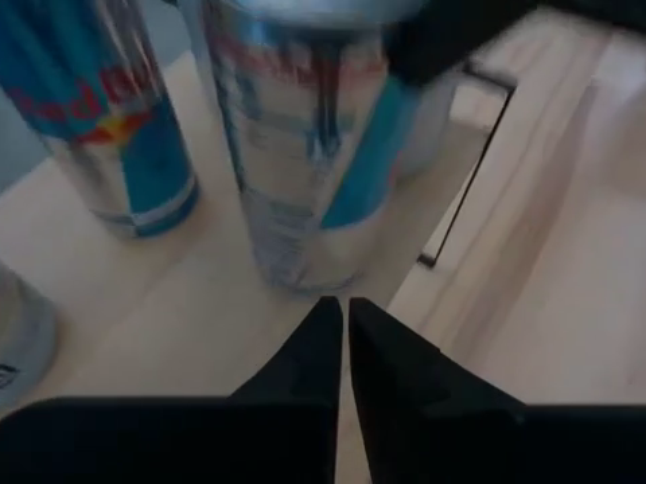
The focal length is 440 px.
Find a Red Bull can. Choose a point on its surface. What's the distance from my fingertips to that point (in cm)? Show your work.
Where the fingertips would meet: pixel (354, 322), depth ≈ 11.0 cm
Red Bull can: pixel (63, 51), depth ≈ 12.7 cm
Forward = object depth - fingertip depth = 12.7 - 11.0 = 1.7 cm
Right of the fingertips ≈ -8.3 cm
Down from the fingertips ≈ -7.6 cm
Distance = sqrt(forward^2 + right^2 + down^2) = sqrt(1.7^2 + (-8.3)^2 + (-7.6)^2) = 11.4 cm
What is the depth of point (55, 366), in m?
0.175
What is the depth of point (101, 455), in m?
0.037
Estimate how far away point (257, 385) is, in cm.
6.3
